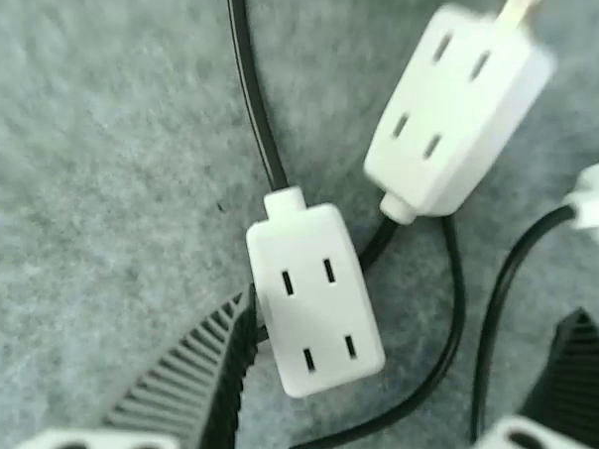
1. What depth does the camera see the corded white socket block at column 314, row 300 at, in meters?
0.12 m
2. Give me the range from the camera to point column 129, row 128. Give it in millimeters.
128 mm
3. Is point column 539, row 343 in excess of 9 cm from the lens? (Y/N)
Y
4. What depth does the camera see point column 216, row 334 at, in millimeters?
99 mm
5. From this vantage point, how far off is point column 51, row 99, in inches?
5 in
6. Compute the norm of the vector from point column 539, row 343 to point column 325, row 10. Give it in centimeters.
12 cm
